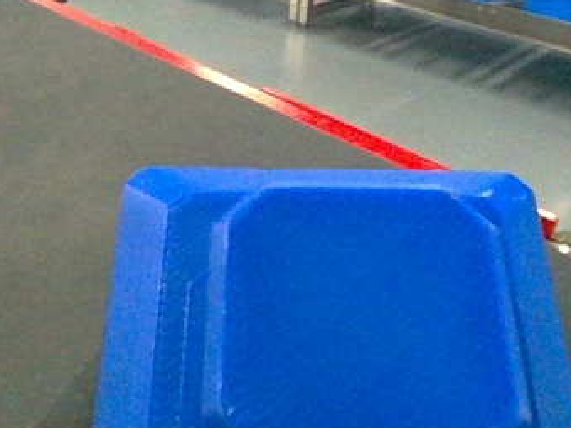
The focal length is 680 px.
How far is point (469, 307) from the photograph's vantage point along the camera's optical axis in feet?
0.220

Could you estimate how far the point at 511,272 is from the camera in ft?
0.227

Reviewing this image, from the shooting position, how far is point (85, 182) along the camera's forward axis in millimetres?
536

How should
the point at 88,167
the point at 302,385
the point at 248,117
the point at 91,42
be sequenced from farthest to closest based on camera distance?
1. the point at 91,42
2. the point at 248,117
3. the point at 88,167
4. the point at 302,385

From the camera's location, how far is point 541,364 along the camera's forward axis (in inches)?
2.66

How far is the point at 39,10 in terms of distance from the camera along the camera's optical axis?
2.932ft

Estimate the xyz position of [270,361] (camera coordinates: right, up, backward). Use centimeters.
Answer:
(-0.1, -1.4, -6.3)

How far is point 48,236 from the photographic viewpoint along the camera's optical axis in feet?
1.533

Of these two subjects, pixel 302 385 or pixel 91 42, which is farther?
pixel 91 42

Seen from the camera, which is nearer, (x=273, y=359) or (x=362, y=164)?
(x=273, y=359)

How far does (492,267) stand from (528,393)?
1.2cm

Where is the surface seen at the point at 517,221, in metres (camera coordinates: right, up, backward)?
(0.024, -0.001, -0.072)

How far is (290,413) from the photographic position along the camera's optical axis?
0.204 ft

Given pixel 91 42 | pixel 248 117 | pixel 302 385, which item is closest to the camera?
pixel 302 385

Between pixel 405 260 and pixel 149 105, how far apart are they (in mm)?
631

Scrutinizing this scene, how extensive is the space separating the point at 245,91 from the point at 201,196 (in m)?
0.660

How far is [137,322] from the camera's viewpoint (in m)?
0.065

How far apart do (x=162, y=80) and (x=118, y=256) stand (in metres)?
0.681

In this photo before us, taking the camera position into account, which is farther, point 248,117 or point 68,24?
point 68,24

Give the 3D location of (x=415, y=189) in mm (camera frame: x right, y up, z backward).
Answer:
(13, 3, -70)

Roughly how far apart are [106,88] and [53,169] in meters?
0.177

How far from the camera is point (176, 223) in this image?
0.067 meters
